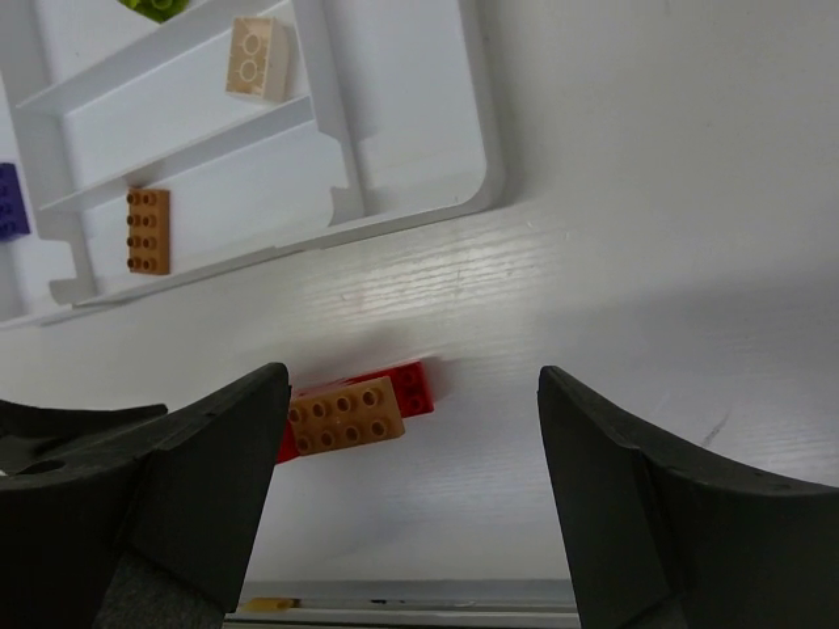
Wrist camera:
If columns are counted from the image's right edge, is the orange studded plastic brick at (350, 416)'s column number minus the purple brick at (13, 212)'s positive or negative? negative
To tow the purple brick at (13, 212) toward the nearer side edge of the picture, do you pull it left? yes
